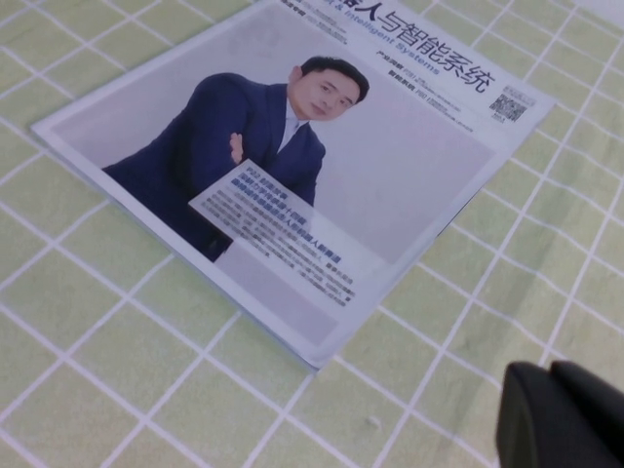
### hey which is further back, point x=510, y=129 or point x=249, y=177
point x=510, y=129

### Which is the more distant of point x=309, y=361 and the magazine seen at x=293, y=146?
the magazine seen at x=293, y=146

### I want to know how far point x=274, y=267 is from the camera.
~32.0 cm

